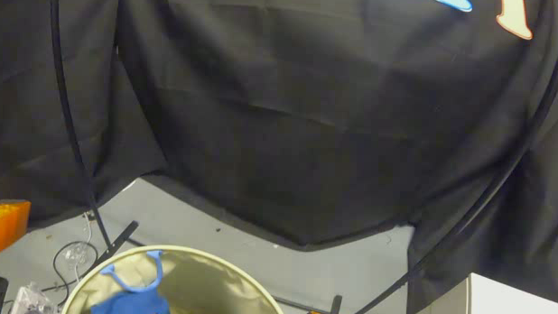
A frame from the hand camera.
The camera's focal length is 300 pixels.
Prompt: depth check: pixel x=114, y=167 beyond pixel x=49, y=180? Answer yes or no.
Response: Yes.

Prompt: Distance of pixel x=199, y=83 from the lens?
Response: 94.4 cm.

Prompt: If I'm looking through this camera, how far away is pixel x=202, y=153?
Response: 108.1 cm.

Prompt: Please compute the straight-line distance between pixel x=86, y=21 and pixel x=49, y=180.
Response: 66.9 cm.

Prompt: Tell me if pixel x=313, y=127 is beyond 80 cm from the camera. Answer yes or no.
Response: Yes.

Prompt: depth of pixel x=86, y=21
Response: 74.6 cm.

